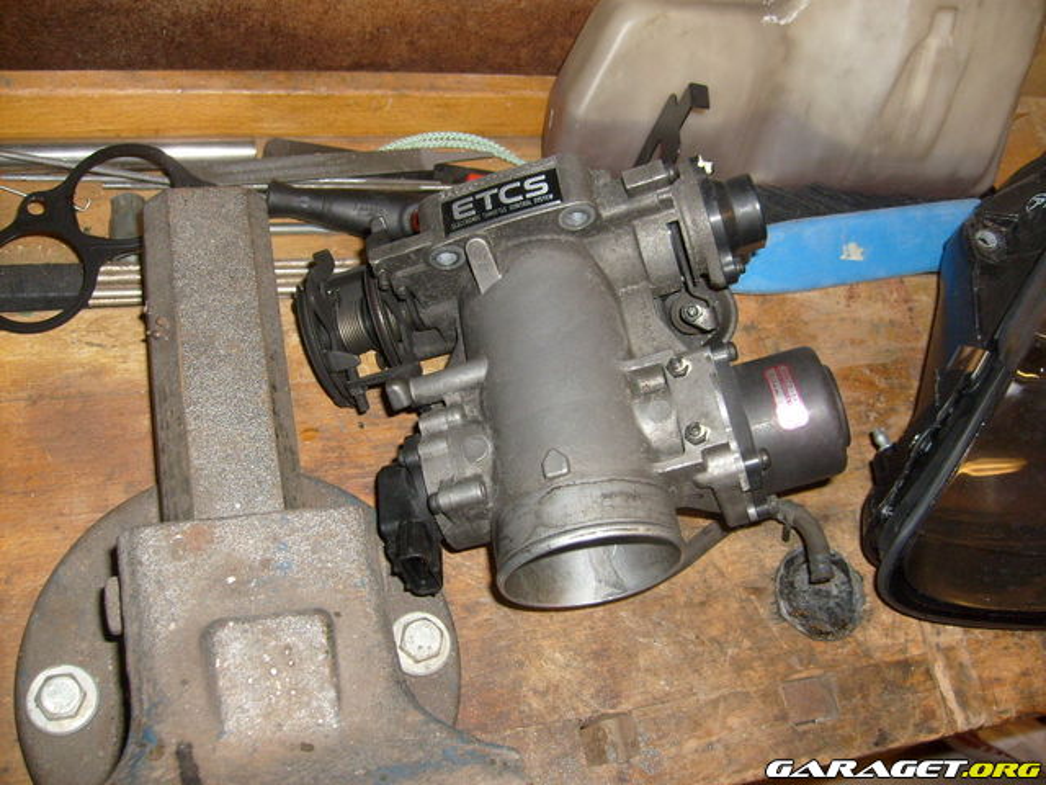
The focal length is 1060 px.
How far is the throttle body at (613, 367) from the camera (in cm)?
46.4
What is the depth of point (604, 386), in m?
0.412
